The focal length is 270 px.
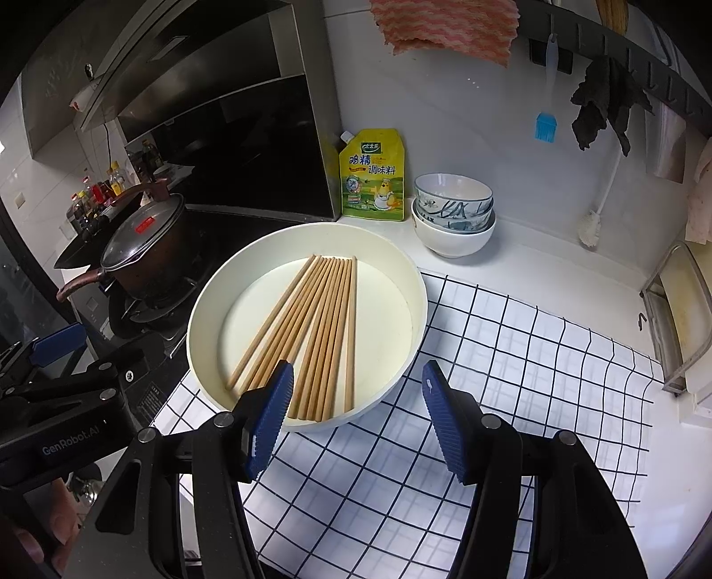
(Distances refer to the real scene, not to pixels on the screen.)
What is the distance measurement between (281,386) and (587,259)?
540 millimetres

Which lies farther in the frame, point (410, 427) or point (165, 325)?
point (165, 325)

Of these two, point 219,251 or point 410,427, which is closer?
point 410,427

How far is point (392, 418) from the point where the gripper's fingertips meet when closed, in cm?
18.3

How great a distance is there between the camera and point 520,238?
0.424m

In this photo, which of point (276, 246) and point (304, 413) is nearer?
point (304, 413)

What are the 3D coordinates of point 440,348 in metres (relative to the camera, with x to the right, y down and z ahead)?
(0.104, 0.056, 0.330)

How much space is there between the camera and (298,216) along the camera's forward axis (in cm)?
54.3

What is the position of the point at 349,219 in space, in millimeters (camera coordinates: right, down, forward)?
(-16, -168, 526)

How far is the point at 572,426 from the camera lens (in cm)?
23.3

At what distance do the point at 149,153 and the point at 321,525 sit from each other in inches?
60.10

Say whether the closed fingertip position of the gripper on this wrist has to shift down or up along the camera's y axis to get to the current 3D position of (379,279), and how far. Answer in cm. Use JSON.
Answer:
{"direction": "up", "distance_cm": 7.1}

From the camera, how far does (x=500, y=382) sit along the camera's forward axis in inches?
11.45

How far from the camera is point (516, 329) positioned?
32.6 centimetres

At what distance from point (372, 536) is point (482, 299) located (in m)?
0.323

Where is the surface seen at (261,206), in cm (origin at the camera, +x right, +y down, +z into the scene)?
(-21.8, -22.2, 57.2)

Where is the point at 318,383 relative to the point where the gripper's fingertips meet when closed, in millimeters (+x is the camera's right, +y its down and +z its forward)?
(-44, 51, 162)

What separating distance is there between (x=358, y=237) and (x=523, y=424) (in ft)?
1.066

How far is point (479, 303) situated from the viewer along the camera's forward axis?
0.352 m

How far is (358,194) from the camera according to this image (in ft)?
1.614

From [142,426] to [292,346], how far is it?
0.285 m

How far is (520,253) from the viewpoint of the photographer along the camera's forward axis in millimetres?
420

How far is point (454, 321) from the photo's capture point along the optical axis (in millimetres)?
350

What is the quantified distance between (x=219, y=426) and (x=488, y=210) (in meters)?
0.385

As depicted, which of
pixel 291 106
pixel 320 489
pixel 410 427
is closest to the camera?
pixel 320 489

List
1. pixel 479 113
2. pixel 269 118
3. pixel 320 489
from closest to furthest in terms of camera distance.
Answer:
pixel 320 489 < pixel 479 113 < pixel 269 118

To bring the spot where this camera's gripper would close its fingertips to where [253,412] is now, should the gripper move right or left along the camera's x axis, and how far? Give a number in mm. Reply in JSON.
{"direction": "left", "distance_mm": 36}
